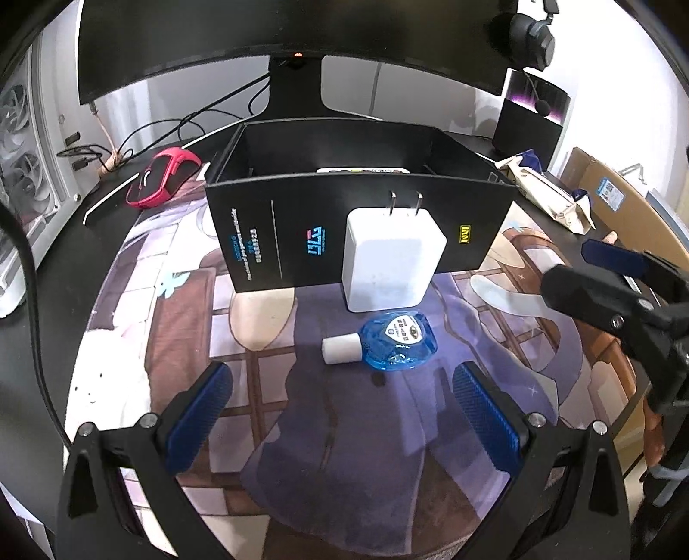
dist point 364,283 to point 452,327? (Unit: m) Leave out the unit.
0.063
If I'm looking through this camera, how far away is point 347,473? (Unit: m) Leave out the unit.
0.093
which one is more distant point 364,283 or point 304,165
point 304,165
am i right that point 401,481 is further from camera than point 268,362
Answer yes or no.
No.
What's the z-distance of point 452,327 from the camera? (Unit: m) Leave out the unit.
0.148
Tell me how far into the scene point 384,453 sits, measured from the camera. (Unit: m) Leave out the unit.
0.100
